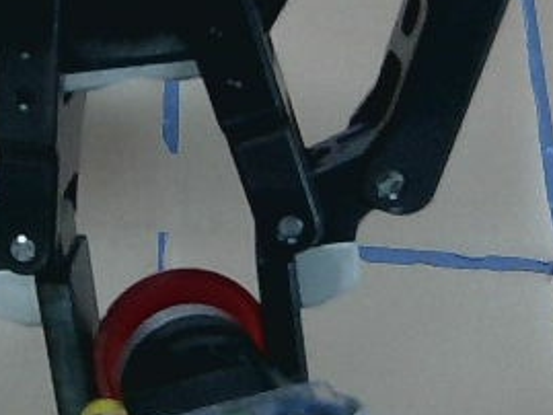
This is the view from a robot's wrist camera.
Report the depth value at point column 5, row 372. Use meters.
Its depth is about 0.510 m.
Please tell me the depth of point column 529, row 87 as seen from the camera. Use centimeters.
The depth is 64.5 cm.
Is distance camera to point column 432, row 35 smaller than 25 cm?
Yes
